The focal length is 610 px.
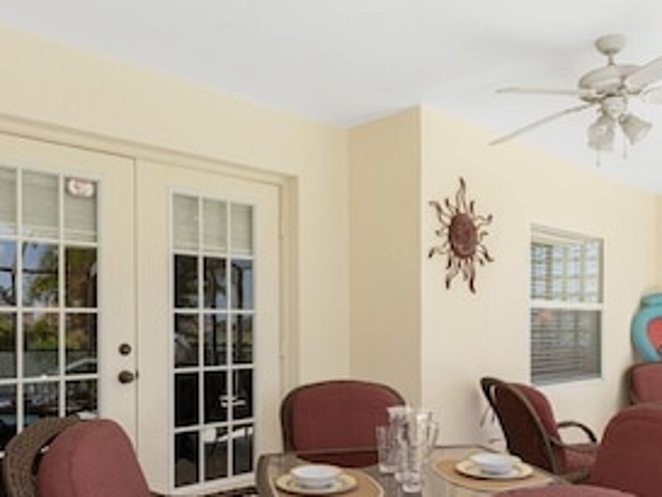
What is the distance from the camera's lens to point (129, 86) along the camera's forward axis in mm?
3292

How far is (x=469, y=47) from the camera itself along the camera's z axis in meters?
3.11

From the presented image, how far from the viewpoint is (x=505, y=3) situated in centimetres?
269

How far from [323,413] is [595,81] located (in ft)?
6.48

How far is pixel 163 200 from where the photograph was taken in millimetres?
3476

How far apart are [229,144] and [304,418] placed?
170cm

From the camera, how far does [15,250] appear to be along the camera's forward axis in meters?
2.95

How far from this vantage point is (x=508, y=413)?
343cm

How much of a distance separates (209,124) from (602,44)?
6.80 ft

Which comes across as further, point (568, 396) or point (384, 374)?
point (568, 396)

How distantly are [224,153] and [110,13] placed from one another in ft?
3.36

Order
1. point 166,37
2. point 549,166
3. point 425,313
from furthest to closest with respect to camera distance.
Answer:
point 549,166 → point 425,313 → point 166,37

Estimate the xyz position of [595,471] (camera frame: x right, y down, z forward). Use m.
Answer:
(0.92, 0.78, 2.03)

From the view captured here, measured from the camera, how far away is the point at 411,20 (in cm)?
286

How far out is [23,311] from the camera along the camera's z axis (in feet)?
9.63

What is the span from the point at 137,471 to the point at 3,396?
48.8 inches

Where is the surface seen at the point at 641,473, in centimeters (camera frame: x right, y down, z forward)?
(96, 70, 180)

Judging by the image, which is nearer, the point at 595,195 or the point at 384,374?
the point at 384,374

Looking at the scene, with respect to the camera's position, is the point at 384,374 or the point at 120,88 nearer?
the point at 120,88

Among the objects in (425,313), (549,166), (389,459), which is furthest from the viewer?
(549,166)

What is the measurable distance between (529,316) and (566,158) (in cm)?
142

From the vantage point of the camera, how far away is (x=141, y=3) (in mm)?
2726

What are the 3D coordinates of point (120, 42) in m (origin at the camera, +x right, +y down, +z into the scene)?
(-1.00, -0.96, 3.08)
